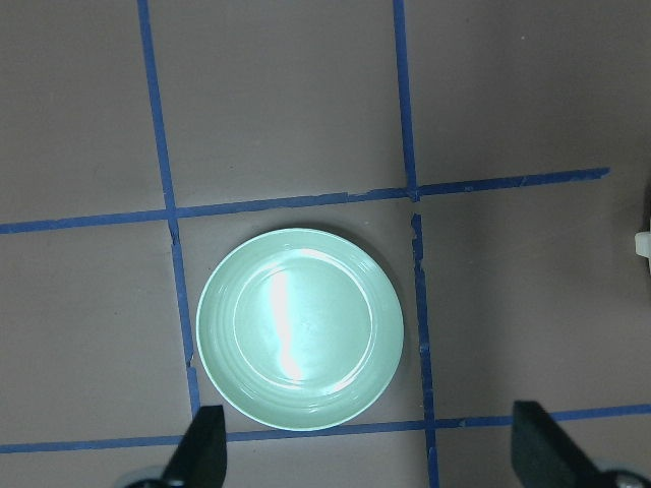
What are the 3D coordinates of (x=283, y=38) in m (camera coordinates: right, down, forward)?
(-0.045, -0.197, 0.451)

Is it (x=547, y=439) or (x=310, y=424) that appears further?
(x=310, y=424)

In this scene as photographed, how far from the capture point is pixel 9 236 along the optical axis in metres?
0.488

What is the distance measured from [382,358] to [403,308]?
5.4 centimetres

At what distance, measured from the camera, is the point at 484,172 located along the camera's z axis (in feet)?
1.504

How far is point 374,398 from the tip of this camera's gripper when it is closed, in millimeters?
329

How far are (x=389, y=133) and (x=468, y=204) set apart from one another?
10.5cm

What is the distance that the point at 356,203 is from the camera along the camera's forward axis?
46.8cm

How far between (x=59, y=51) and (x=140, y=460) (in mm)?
433

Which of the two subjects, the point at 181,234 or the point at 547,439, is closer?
the point at 547,439

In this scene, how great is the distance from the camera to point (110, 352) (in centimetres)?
49.9

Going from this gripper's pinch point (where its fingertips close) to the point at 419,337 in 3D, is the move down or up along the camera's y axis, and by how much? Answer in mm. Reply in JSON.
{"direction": "down", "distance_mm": 38}

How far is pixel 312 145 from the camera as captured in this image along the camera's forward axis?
0.463 m

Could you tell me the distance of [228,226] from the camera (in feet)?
1.563

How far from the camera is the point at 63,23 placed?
0.459 metres

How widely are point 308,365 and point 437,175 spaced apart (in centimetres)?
23.3

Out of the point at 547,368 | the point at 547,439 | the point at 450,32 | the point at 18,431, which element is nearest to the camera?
the point at 547,439

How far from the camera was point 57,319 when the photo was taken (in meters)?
0.497

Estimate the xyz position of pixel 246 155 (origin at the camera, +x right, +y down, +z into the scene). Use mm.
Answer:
(-83, -87, 467)

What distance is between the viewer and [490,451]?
0.493m

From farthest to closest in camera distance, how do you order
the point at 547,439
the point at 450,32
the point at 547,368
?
the point at 547,368
the point at 450,32
the point at 547,439

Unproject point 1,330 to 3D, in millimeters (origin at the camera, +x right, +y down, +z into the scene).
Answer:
(-351, 94, 501)

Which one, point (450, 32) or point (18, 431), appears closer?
point (450, 32)

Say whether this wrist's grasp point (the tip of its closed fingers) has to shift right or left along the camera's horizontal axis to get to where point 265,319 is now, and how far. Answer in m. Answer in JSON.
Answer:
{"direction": "left", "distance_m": 0.077}

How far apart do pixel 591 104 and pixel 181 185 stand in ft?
1.331

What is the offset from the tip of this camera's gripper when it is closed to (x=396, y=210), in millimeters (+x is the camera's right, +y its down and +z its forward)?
(54, -90, 306)

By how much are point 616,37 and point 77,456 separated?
0.698 m
